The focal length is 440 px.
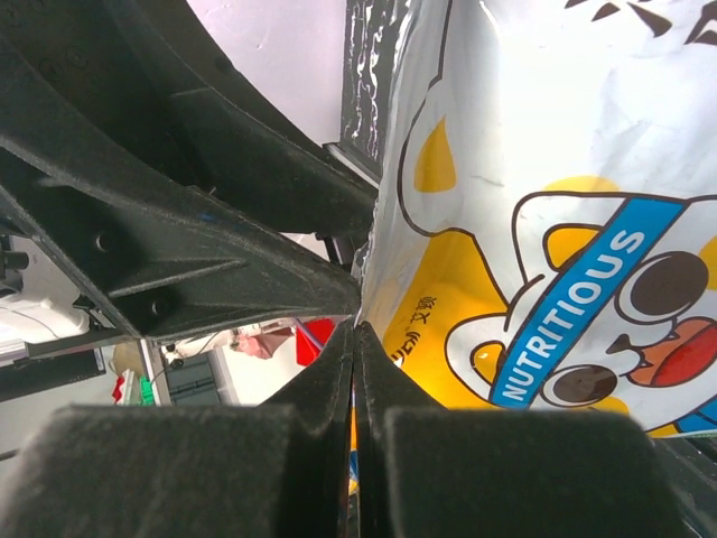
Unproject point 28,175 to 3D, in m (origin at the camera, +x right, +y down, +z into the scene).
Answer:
(-0.088, -0.026, 0.116)

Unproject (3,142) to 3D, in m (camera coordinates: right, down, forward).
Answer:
(-0.083, -0.031, 0.102)

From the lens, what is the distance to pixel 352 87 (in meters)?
0.706

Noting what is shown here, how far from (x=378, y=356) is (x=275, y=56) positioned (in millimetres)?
719

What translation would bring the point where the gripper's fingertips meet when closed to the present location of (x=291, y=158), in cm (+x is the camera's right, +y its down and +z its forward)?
(-2.1, -5.8, -0.3)

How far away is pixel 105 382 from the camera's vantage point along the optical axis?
3.522 metres

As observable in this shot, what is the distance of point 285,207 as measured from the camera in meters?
0.162

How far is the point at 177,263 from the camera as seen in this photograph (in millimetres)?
139

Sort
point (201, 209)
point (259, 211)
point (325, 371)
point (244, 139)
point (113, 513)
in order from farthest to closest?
point (259, 211)
point (244, 139)
point (201, 209)
point (325, 371)
point (113, 513)

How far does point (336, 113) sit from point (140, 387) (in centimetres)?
285.7

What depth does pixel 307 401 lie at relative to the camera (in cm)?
8.1

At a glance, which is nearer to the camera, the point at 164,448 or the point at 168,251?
the point at 164,448

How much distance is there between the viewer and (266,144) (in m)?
0.145

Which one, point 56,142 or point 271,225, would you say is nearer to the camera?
point 56,142

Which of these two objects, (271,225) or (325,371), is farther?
(271,225)

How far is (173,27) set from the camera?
138mm

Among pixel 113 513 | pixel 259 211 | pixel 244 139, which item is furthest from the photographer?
pixel 259 211

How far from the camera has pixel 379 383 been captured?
9.1 cm

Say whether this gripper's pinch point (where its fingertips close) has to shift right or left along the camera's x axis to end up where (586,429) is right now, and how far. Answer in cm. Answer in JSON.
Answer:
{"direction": "right", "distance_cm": 1.9}

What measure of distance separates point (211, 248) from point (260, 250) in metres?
0.017

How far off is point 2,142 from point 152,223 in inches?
1.55

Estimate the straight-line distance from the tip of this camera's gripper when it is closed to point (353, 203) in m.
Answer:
0.043

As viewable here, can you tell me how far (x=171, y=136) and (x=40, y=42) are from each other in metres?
0.045

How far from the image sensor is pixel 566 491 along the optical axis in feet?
0.097

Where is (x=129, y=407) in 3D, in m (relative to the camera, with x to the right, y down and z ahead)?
(-0.018, 0.010, 0.034)

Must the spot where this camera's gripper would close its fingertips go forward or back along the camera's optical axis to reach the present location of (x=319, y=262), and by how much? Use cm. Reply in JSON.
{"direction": "back", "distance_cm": 2.2}

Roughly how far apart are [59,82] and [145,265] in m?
0.057
